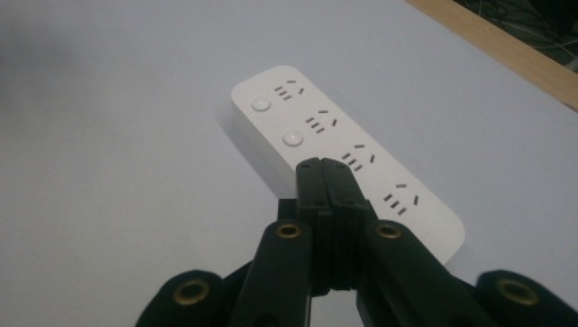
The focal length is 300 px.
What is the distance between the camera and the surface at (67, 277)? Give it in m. 0.192 metres.
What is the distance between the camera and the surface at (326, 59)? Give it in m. 0.321 metres.
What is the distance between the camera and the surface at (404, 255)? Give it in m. 0.062 metres.
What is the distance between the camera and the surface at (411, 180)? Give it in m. 0.208 metres.
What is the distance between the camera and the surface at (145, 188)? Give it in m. 0.229 metres.
